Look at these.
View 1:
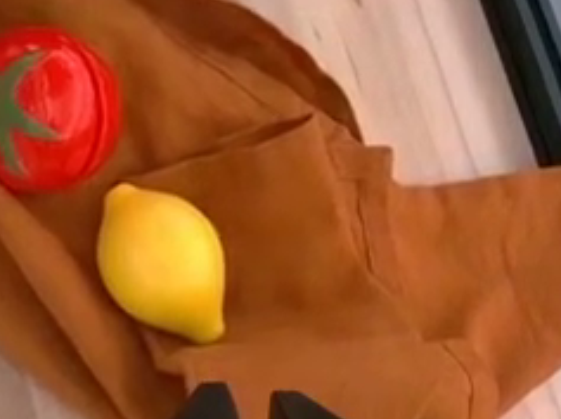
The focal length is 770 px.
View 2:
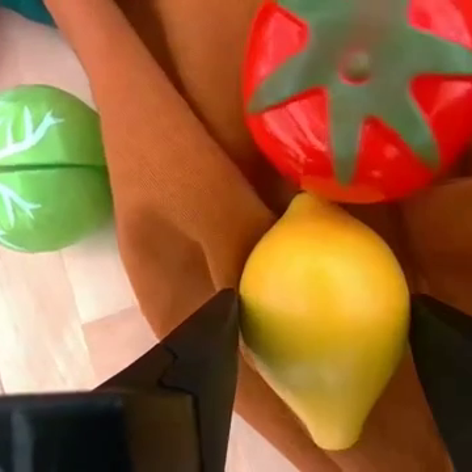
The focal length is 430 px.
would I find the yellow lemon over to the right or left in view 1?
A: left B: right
A
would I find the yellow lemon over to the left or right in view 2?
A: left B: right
B
